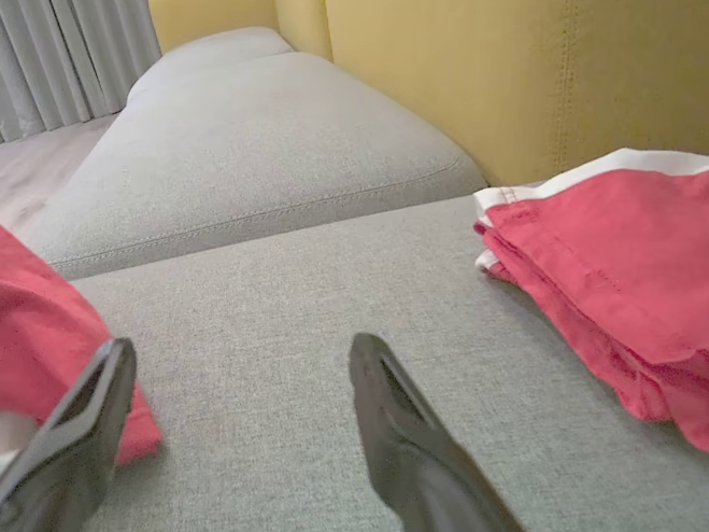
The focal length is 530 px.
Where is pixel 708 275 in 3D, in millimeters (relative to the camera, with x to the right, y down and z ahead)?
(127, 4, 224)

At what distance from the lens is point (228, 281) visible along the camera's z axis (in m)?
0.335

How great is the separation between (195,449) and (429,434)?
5.86 inches

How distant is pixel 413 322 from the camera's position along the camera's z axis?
269 millimetres

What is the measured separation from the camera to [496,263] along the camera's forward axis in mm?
279

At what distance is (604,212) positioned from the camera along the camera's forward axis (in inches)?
10.14

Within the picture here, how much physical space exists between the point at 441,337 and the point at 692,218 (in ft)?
0.369

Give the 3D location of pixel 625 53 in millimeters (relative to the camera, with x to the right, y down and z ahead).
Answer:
(226, -180, 524)

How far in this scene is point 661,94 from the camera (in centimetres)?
54.3

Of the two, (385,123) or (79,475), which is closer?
(79,475)

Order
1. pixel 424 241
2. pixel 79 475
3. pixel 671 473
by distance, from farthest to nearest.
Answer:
pixel 424 241
pixel 671 473
pixel 79 475

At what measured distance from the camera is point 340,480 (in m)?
0.189

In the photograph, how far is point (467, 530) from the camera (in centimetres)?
7.0

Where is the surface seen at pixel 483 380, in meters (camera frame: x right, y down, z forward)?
(0.051, 0.047, 0.230)

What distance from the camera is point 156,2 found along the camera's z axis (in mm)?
2643

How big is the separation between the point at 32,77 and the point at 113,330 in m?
3.668

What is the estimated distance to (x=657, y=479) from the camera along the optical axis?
18.6 centimetres

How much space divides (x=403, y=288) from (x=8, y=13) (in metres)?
3.764

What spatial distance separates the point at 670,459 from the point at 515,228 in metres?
0.110

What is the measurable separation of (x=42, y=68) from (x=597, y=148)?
11.791 feet

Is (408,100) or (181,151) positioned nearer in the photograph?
(181,151)

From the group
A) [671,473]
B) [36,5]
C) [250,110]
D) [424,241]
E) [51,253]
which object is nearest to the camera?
[671,473]

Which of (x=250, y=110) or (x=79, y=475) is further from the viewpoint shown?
(x=250, y=110)
